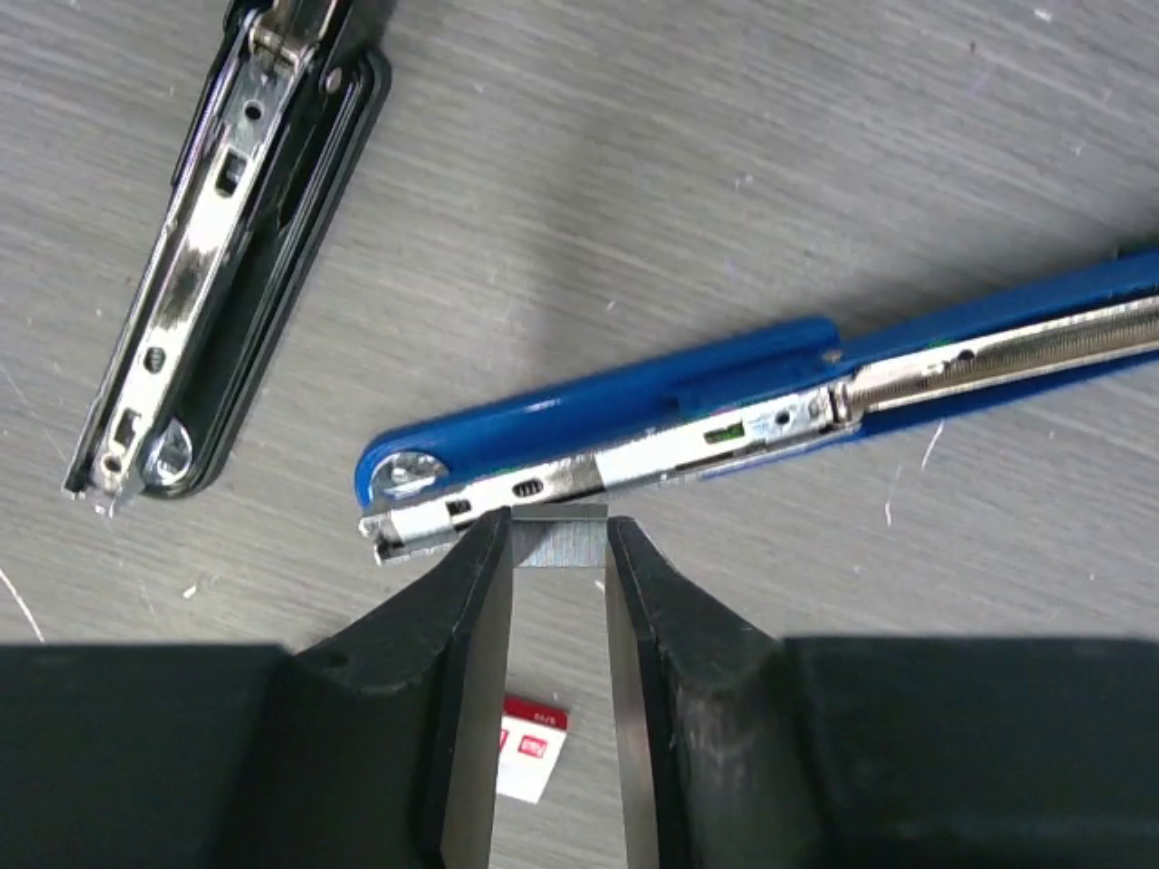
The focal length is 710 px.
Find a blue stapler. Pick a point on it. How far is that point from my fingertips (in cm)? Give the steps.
Where the fingertips would meet: pixel (559, 528), depth ≈ 14.9 cm
Blue stapler: pixel (783, 390), depth ≈ 18.0 cm
Forward = object depth - fingertip depth = 18.0 - 14.9 = 3.1 cm
Right of the fingertips ≈ 5.6 cm
Down from the fingertips ≈ -3.1 cm
Total distance = √(forward² + right² + down²) = √(3.1² + 5.6² + (-3.1)²) = 7.1 cm
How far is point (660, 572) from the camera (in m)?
0.105
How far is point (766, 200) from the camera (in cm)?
18.8
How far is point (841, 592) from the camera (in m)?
0.238
